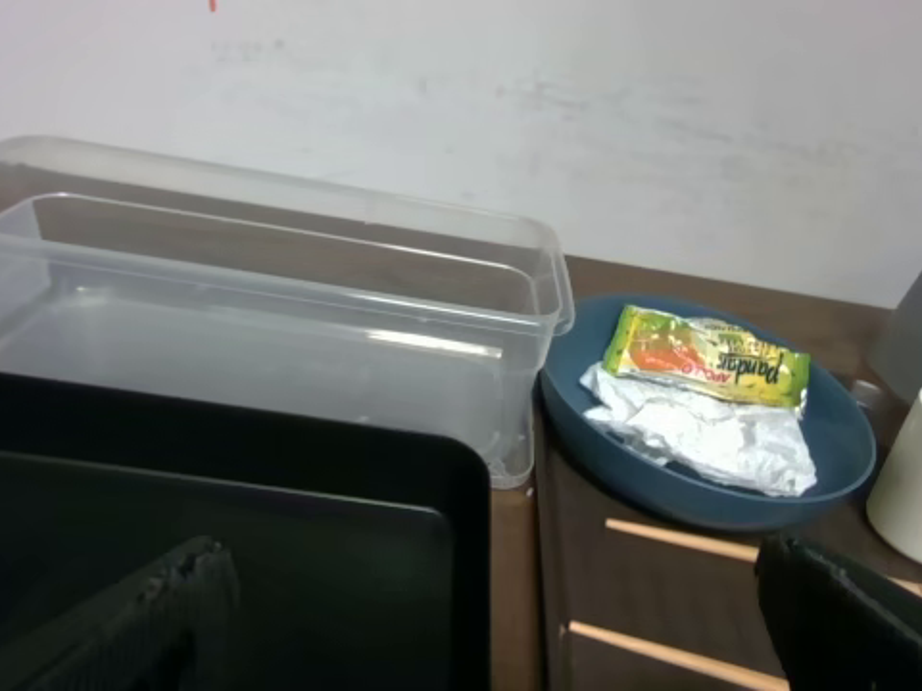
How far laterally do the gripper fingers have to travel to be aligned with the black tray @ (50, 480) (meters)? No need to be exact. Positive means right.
-0.21
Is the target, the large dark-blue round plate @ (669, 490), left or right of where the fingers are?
right
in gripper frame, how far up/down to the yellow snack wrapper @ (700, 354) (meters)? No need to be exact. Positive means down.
0.13
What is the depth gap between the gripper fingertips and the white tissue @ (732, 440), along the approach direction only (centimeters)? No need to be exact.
24
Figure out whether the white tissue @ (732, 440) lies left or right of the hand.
right
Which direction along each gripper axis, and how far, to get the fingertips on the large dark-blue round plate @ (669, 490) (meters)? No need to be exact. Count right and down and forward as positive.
[0.09, 0.13, 0.18]
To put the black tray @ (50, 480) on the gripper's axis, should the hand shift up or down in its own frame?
down
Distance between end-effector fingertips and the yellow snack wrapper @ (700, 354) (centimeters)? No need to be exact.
38
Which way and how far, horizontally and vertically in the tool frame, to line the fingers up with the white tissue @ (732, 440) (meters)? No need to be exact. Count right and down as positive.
[0.14, 0.14]
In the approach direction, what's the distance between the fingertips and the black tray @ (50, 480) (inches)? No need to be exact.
6
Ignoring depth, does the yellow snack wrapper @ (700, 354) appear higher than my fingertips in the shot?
yes
